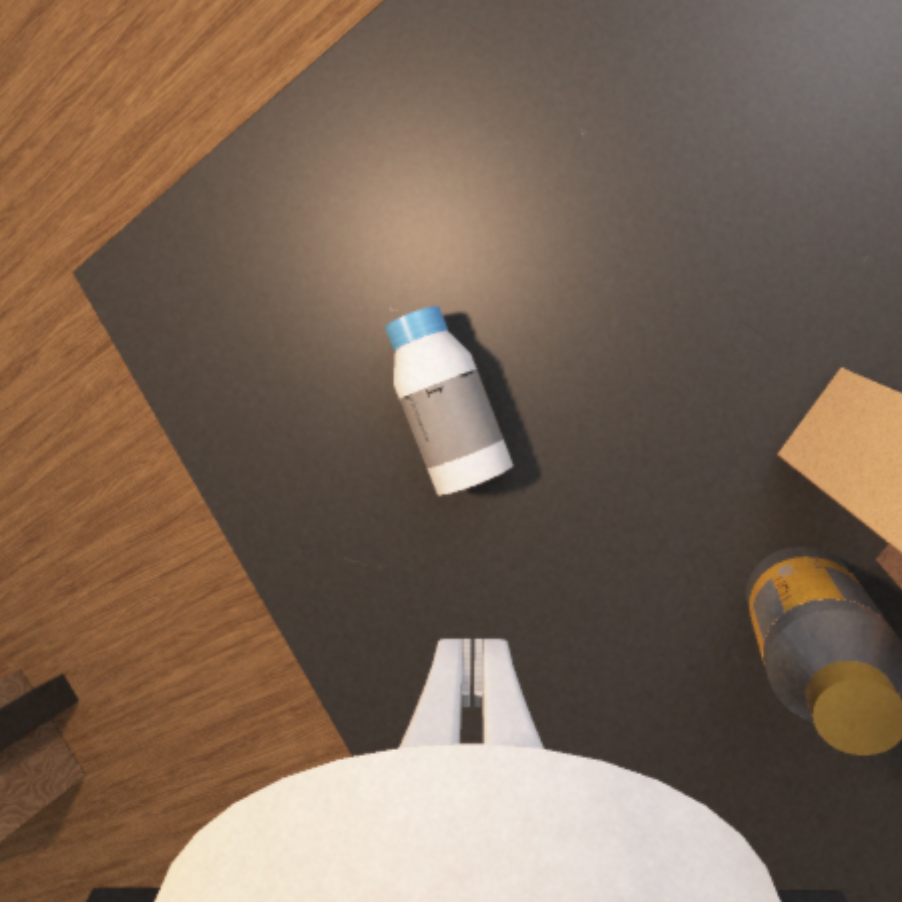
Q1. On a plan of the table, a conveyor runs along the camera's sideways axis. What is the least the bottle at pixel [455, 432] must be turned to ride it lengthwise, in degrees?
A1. 67

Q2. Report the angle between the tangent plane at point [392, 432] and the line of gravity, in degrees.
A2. 90

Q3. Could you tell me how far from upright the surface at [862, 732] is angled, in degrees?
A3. 90

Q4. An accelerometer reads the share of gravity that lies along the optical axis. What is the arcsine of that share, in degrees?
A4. 68

